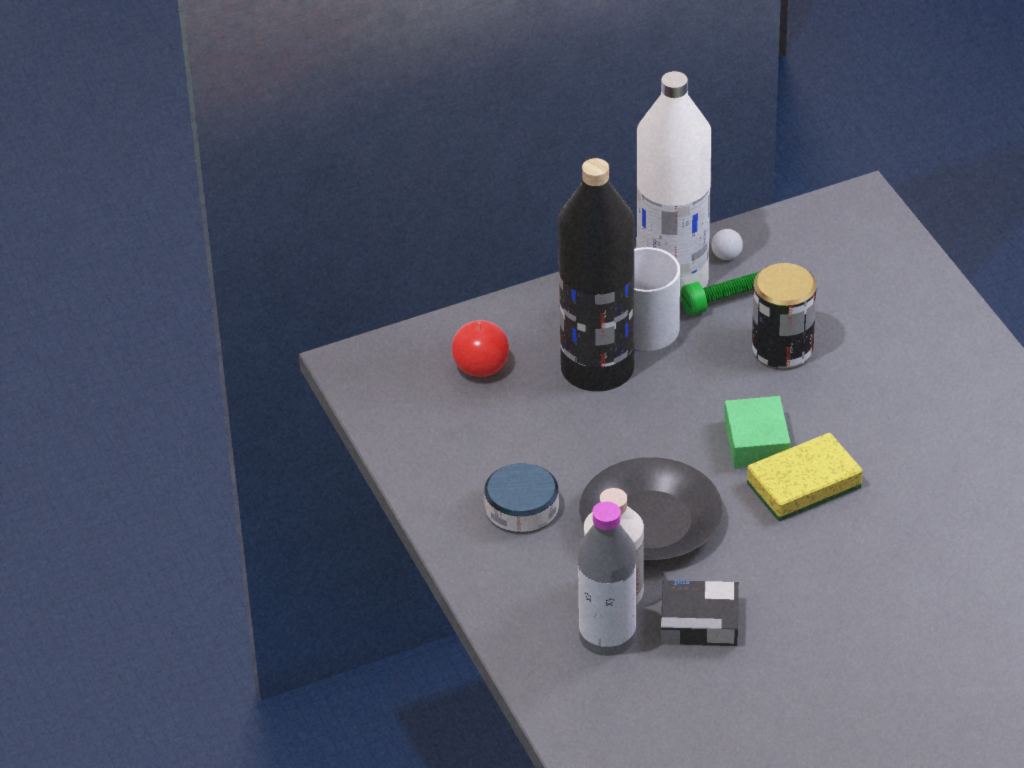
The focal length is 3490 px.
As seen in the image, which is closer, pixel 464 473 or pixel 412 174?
pixel 464 473

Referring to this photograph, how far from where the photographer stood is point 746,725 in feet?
12.36

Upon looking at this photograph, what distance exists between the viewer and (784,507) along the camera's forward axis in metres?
3.97

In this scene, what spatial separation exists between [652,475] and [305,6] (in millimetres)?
739

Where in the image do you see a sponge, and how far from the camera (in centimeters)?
[804,476], 399.7 centimeters

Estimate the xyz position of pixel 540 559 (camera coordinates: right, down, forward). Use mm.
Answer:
(32, 199, 3953)

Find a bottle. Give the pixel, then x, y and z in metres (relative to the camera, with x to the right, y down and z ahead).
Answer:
(675, 180), at (0.193, -0.240, 4.127)

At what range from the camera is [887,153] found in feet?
19.37

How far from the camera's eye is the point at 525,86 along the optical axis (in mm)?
4496

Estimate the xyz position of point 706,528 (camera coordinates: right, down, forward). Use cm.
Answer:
(22.0, 16.4, 395.9)

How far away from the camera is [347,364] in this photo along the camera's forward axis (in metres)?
4.19

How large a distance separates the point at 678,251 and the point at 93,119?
2059 mm

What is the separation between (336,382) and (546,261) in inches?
24.57

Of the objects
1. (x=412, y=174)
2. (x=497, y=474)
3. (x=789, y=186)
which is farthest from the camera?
(x=789, y=186)

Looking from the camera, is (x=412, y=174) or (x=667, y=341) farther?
(x=412, y=174)

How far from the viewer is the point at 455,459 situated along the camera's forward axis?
4072mm

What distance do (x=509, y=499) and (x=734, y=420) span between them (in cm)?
28.9

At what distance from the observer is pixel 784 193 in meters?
5.83

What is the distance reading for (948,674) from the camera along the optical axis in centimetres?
381.3
